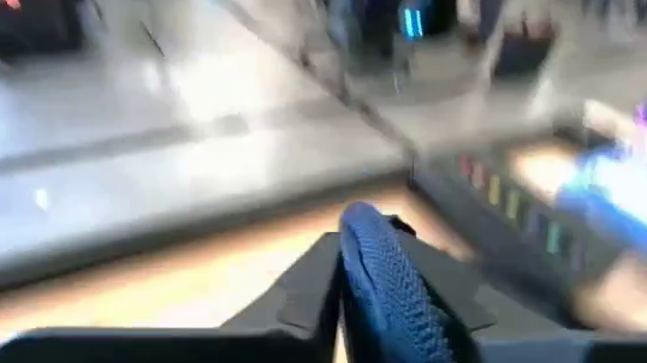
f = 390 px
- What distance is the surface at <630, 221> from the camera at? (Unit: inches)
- 14.5 in
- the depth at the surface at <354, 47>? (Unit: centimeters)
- 281.7 cm
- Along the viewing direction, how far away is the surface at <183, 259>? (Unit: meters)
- 0.315 m
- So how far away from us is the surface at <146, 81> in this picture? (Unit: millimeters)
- 2447 mm
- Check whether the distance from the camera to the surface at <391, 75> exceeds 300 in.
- no
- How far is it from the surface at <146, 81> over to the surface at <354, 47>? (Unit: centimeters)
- 142.8 cm
